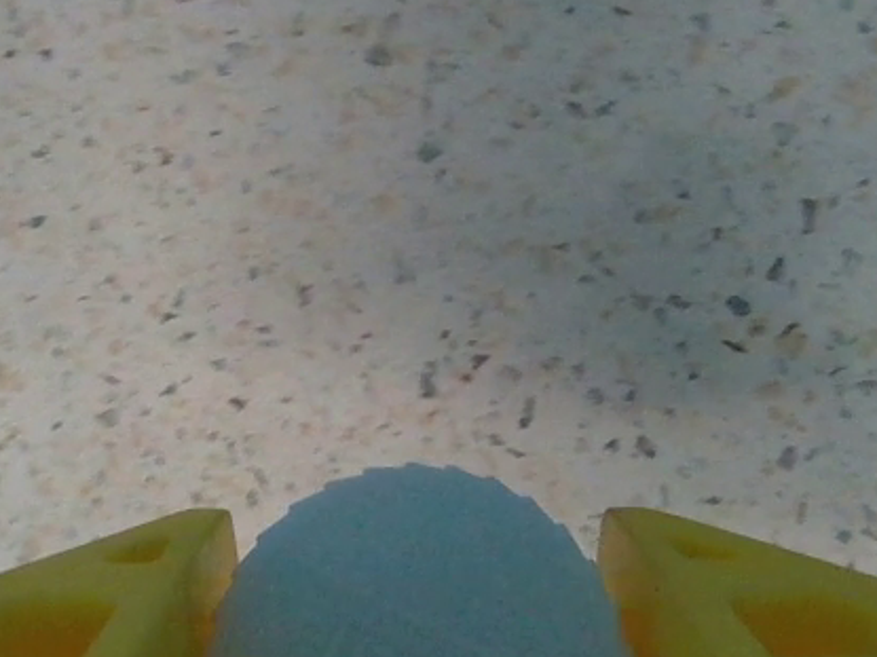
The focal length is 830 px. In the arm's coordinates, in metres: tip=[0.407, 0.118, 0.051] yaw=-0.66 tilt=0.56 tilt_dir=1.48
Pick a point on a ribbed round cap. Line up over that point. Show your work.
Ribbed round cap: at (413, 617)
Going straight down, the gripper lands at: (416, 552)
Error right in the picture: about 0.006 m
Error up in the picture: about 0.001 m
Picture right, in the arm's axes = (cos(yaw), sin(yaw)) = (cos(-0.66), sin(-0.66)) = (0.790, -0.613)
Picture up, in the arm's axes = (-sin(yaw), cos(yaw)) = (0.613, 0.790)
Move = error right * picture right + error up * picture up = 0.006 * (0.790, -0.613) + 0.001 * (0.613, 0.790) = (0.005, -0.003) m
Goal = tip + move = (0.407, 0.118) + (0.005, -0.003) = (0.412, 0.115) m
Distance to move = sqrt(0.005^2 + (-0.003)^2) = 0.006 m
Lined up already (within 0.02 m)? 0.006 < 0.02, so yes
